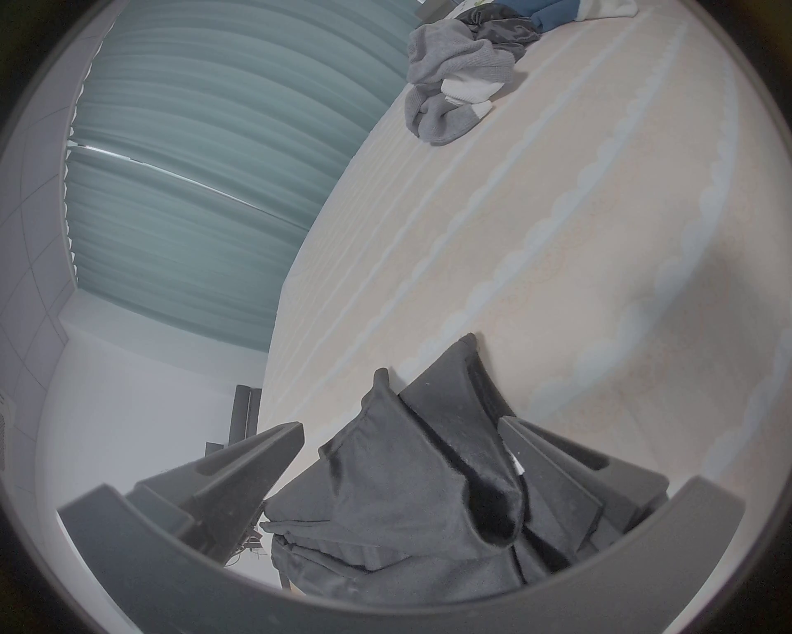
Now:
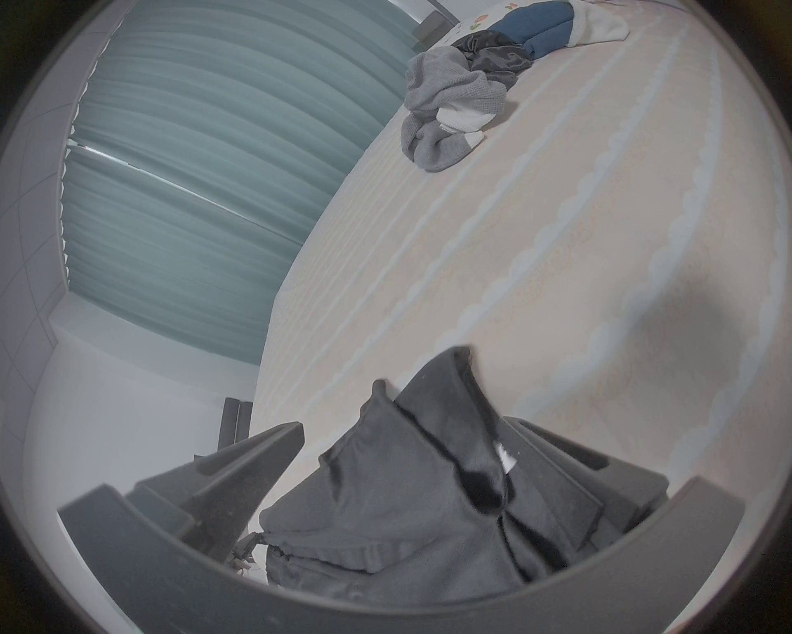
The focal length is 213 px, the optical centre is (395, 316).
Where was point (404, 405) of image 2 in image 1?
[407, 399]
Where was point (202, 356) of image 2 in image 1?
[212, 345]
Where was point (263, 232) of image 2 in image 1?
[269, 219]
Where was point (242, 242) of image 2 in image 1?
[248, 230]
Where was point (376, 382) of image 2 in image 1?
[379, 371]
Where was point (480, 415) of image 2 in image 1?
[490, 409]
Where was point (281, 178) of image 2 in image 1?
[286, 164]
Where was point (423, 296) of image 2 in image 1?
[428, 275]
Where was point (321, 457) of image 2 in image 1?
[321, 449]
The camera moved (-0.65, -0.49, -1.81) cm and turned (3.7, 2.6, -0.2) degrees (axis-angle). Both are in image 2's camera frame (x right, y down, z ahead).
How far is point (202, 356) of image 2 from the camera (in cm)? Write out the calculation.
Match in image 1: (212, 345)
Lens distortion: too large to triangulate
Depth by eye: about 182.0 cm
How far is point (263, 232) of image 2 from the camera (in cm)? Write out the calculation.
Match in image 1: (269, 219)
Lens distortion: too large to triangulate
Depth by eye: about 134.5 cm
